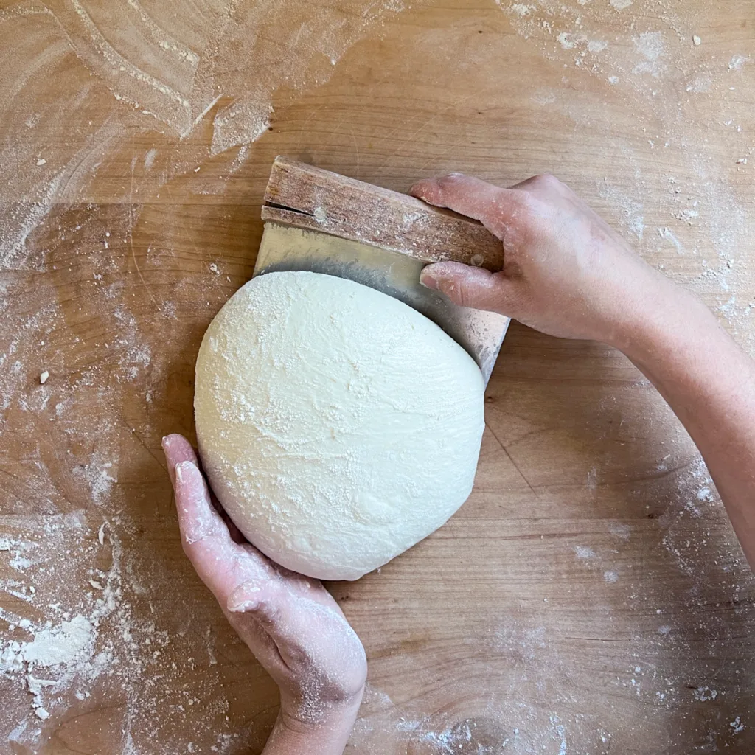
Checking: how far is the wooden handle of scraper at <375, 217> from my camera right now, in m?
0.472 m
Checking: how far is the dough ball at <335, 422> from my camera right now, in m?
0.446 m
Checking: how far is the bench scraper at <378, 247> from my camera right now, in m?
0.478 m
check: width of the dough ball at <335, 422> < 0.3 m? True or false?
true
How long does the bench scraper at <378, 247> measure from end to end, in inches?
6.5 in
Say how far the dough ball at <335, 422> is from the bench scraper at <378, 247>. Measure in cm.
11.2 cm
